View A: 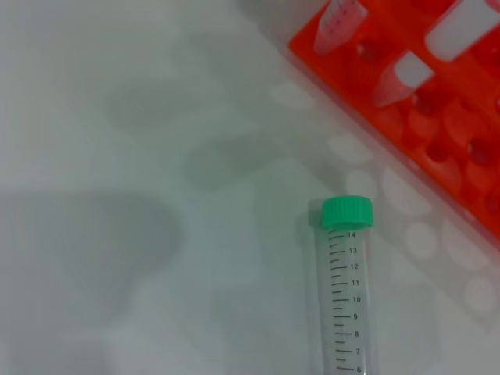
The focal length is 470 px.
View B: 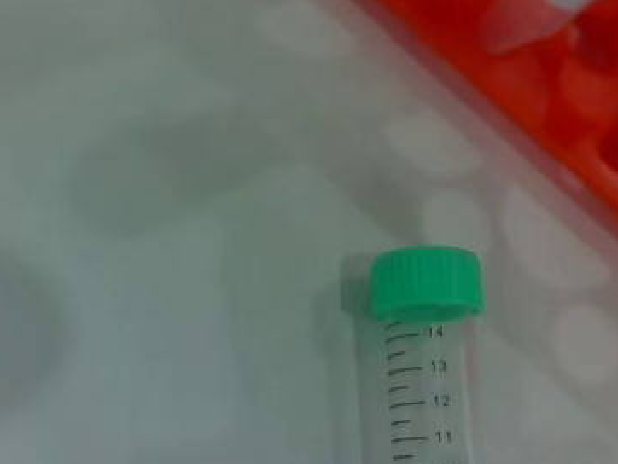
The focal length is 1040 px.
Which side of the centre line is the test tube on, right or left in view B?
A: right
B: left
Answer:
A
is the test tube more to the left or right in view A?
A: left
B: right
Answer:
B
